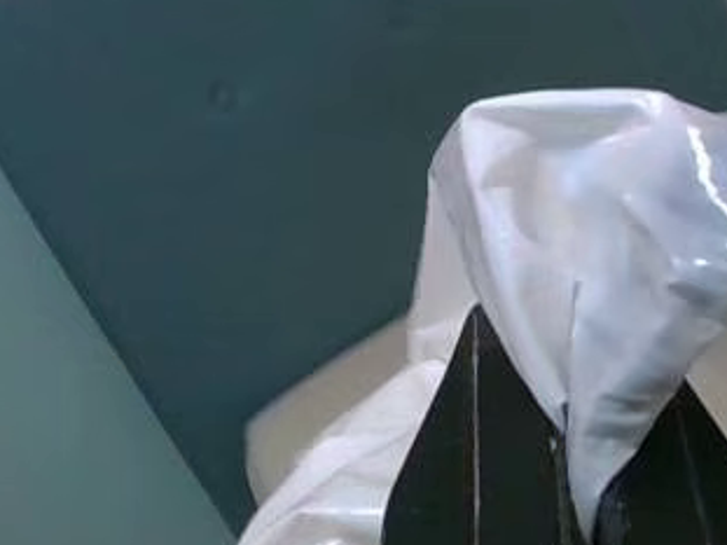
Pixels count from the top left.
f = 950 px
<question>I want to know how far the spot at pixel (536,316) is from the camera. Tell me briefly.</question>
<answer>It's about 0.082 meters away.</answer>
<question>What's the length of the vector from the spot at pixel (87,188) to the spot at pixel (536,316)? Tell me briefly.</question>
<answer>Around 0.899 meters.</answer>
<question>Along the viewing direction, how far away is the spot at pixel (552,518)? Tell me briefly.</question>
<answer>The camera is 0.072 meters from the spot at pixel (552,518).</answer>
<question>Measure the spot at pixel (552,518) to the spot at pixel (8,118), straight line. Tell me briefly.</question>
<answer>Looks like 0.912 meters.</answer>
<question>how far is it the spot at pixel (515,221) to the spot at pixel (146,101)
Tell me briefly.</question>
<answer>approx 0.884 meters</answer>
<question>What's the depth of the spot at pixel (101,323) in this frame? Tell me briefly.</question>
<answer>Close to 0.967 meters.</answer>
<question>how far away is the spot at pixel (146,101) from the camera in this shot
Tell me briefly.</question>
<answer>It's 0.929 meters away.</answer>
